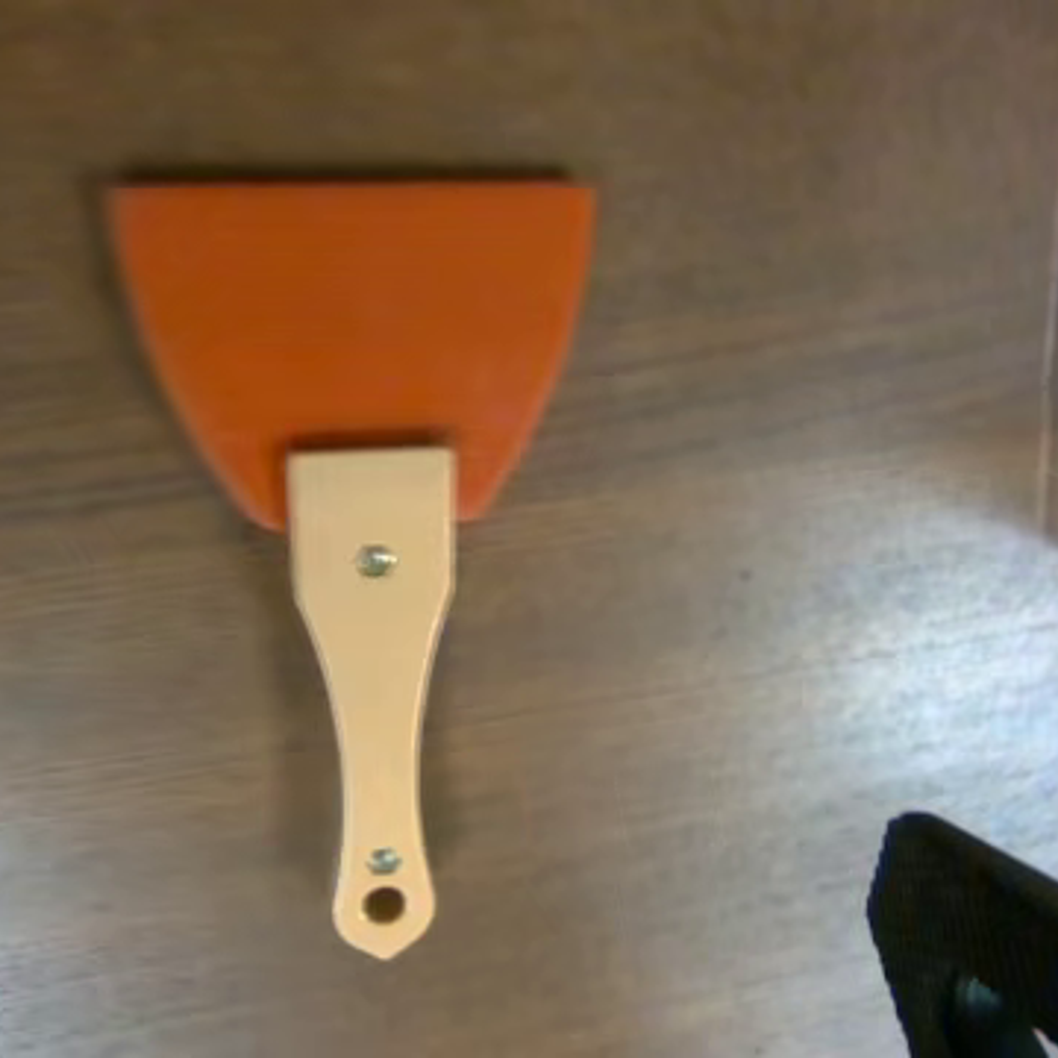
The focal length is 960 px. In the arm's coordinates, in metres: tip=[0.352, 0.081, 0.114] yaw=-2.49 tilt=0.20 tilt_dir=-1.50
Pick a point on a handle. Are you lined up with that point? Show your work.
Handle: pixel (371, 498)
Going straight down, the gripper lands at: (366, 543)
Offset right in the image ≈ 0.001 m
Offset up in the image ≈ 0.009 m
Image right, in the arm's axes = (cos(yaw), sin(yaw)) = (cos(-2.49), sin(-2.49)) = (-0.795, -0.606)
Image up, in the arm's axes = (-sin(yaw), cos(yaw)) = (0.606, -0.795)
Move = offset right × image right + offset up × image up = 0.001 × (-0.795, -0.606) + 0.009 × (0.606, -0.795) = (0.005, -0.008) m
Target = tip + move = (0.352, 0.081) + (0.005, -0.008) = (0.357, 0.073) m
Length of the move = √(0.005² + (-0.008)²) = 0.009 m
Lined up (within 0.02 m)? 0.009 < 0.02, so yes
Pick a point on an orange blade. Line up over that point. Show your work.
Orange blade: pixel (357, 307)
Going straight down, the gripper lands at: (366, 543)
Offset right in the image ≈ -0.001 m
Offset up in the image ≈ 0.048 m
Image right, in the arm's axes = (cos(yaw), sin(yaw)) = (cos(-2.49), sin(-2.49)) = (-0.795, -0.606)
Image up, in the arm's axes = (-sin(yaw), cos(yaw)) = (0.606, -0.795)
Move = offset right × image right + offset up × image up = -0.001 × (-0.795, -0.606) + 0.048 × (0.606, -0.795) = (0.030, -0.038) m
Target = tip + move = (0.352, 0.081) + (0.030, -0.038) = (0.382, 0.043) m
Length of the move = √(0.030² + (-0.038)²) = 0.048 m
Already lined up (within 0.02 m)? 0.048 ≥ 0.02, so no
